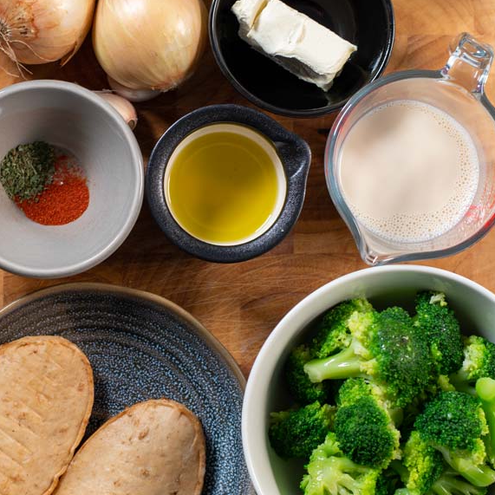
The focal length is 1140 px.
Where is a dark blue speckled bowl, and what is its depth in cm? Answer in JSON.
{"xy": [289, 160], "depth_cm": 73.6}
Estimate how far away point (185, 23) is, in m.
0.719
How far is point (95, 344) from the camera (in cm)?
75.6
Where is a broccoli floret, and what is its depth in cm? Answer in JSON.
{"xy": [381, 355], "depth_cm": 68.5}
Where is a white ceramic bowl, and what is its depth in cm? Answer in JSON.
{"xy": [67, 133], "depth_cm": 76.1}
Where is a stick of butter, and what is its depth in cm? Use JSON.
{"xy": [291, 38], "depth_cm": 72.2}
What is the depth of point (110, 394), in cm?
75.6
